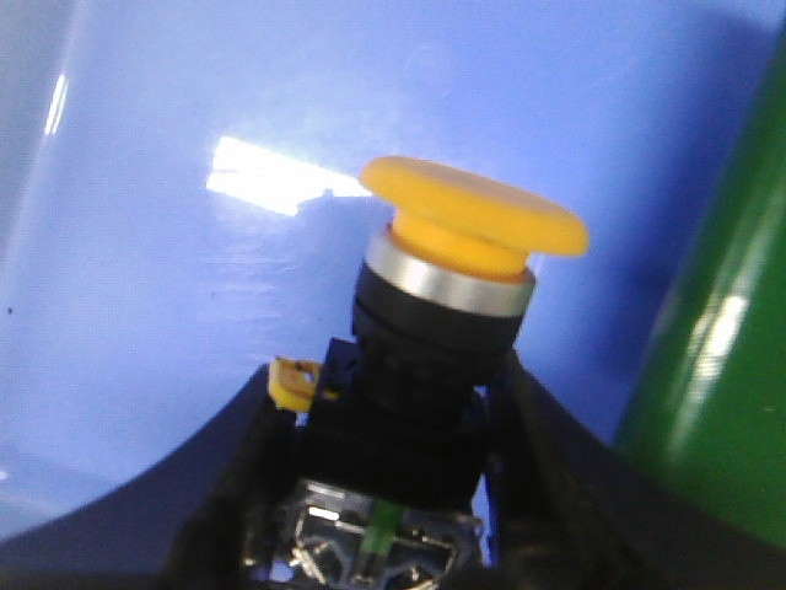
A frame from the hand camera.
object length the yellow cap @ 470,224	3.4 centimeters
